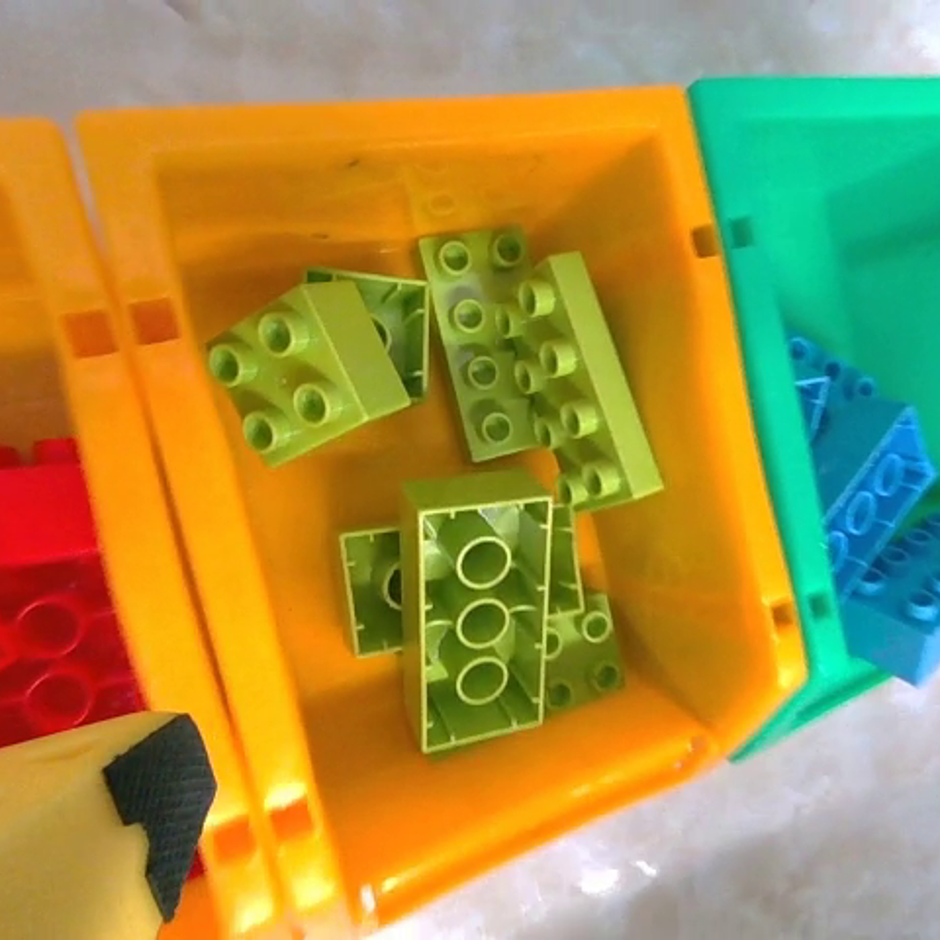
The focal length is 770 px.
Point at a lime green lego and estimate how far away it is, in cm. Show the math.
Pixel: (304, 371)
Endpoints: (233, 403), (376, 334)
Apparent size = sqrt((376 - 233)^2 + (403 - 334)^2) = 159 px
Physical size: about 3.4 cm
Distance from the camera = focal length * physical size / apparent size = 770 * 3.4 / 159 = 16.5 cm
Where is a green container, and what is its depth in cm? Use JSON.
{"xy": [888, 210], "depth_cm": 26.1}
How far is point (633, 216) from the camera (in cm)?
18.1
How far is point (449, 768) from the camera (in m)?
0.207
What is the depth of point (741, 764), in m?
0.273
